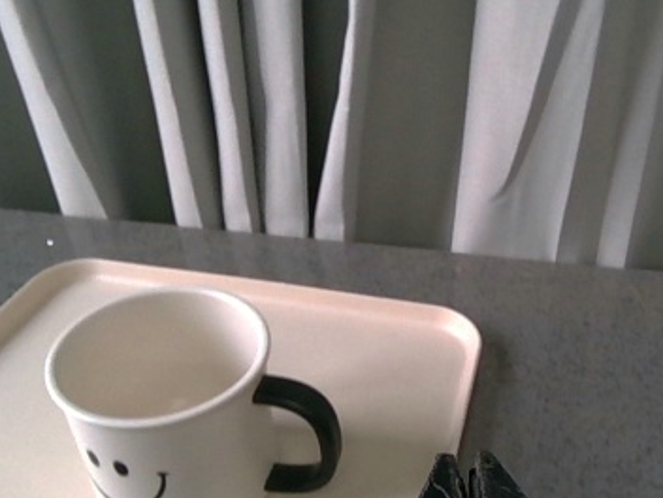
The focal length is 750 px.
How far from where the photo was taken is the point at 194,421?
29.8cm

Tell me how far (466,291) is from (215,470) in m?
0.252

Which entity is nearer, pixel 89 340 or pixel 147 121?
pixel 89 340

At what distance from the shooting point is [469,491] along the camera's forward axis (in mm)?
87

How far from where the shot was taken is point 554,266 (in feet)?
1.758

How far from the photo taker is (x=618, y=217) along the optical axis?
1.663 feet

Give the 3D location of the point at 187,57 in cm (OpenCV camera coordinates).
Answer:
(-9.7, -13.0, 53.4)

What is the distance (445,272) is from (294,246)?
11.9 cm

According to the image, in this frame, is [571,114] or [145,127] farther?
[145,127]

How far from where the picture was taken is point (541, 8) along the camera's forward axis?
42.2 cm

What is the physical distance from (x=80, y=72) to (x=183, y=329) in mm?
283

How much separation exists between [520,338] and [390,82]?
0.625ft

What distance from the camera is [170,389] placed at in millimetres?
388

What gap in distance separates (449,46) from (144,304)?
0.851 ft

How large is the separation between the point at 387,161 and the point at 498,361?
0.575ft

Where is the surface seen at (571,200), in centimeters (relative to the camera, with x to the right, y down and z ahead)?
(16.4, -3.3, 50.4)

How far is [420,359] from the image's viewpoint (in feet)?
1.489

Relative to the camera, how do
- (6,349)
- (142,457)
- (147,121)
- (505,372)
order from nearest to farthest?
(142,457) < (505,372) < (6,349) < (147,121)

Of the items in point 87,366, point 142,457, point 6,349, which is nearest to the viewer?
point 142,457

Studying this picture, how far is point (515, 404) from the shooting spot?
0.417 meters

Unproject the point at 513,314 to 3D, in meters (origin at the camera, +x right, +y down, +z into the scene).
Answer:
(0.121, 0.043, 0.490)

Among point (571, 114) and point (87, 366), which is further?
point (571, 114)

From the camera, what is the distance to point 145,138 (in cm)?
61.0
